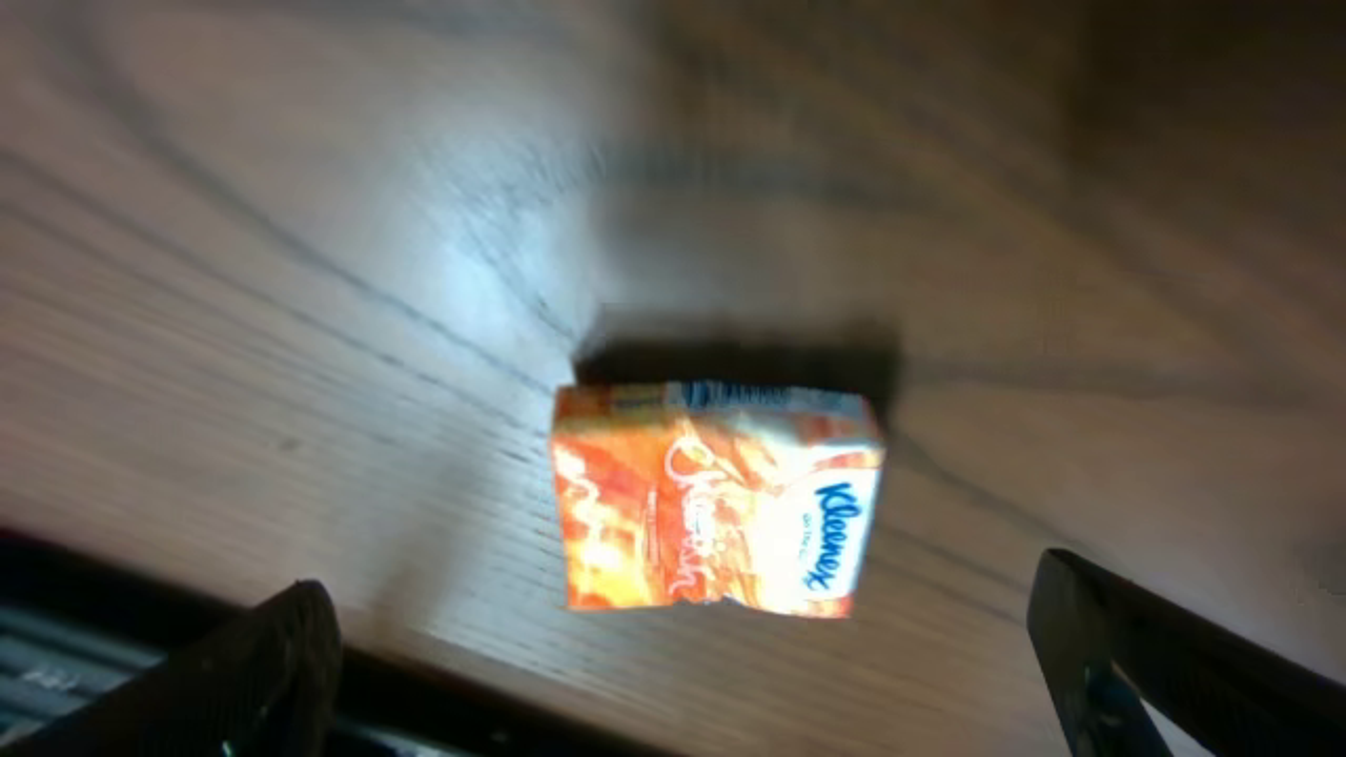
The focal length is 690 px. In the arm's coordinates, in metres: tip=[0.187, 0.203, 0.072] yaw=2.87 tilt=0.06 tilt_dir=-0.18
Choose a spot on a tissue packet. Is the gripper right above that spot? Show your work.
Tissue packet: at (718, 474)
Where the gripper would land: (686, 412)
Offset right in the picture ≈ 0.008 m
Offset up in the picture ≈ -0.013 m
Picture right, in the arm's axes = (cos(yaw), sin(yaw)) = (cos(2.87), sin(2.87)) = (-0.963, 0.268)
Picture up, in the arm's axes = (-sin(yaw), cos(yaw)) = (-0.268, -0.963)
Move = offset right * picture right + offset up * picture up = 0.008 * (-0.963, 0.268) + (-0.013) * (-0.268, -0.963) = (-0.004, 0.015) m
New position = tip + move = (0.187, 0.203) + (-0.004, 0.015) = (0.183, 0.218) m
Length of the move = sqrt((-0.004)^2 + 0.015^2) = 0.016 m
Lined up (within 0.02 m)? 0.016 < 0.02, so yes
